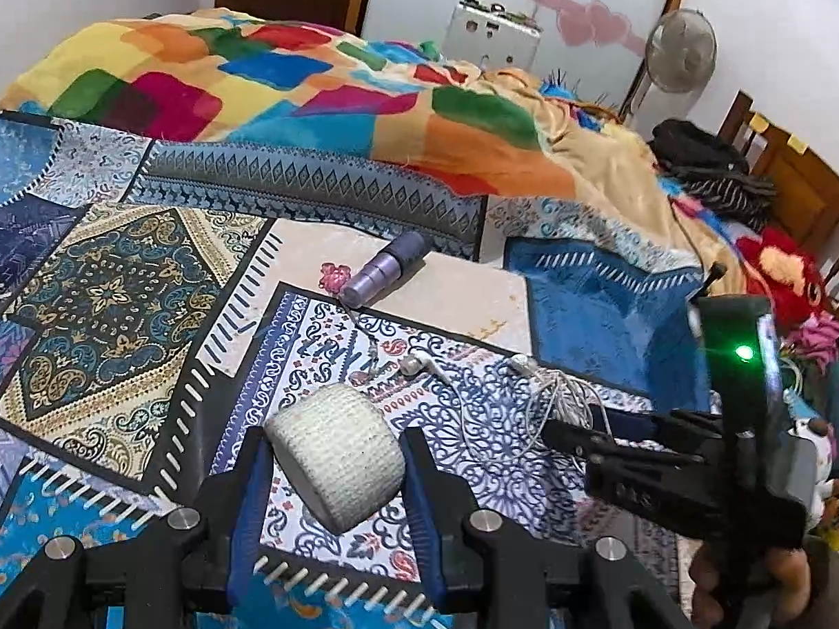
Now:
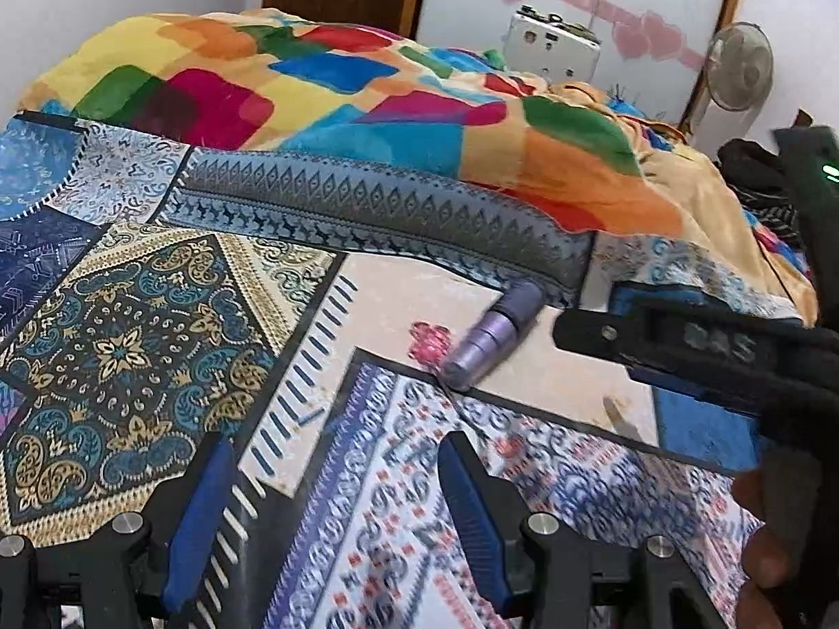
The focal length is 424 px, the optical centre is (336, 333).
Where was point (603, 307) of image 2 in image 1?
[499, 260]
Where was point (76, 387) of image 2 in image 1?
[75, 320]
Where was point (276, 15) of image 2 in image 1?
[227, 15]
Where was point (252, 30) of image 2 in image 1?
[204, 33]
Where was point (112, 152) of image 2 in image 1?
[84, 146]
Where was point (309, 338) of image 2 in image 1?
[245, 276]
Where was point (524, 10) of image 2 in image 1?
[467, 1]
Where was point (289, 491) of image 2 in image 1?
[231, 373]
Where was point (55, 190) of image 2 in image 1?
[35, 180]
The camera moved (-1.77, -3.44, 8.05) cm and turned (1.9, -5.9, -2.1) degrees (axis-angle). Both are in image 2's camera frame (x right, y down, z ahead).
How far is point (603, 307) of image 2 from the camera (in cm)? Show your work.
In image 1: (499, 260)
Lens distortion: too large to triangulate
Estimated depth: about 31.8 cm
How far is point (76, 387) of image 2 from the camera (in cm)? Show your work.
In image 1: (75, 320)
Lens distortion: too large to triangulate
Estimated depth: about 18.7 cm
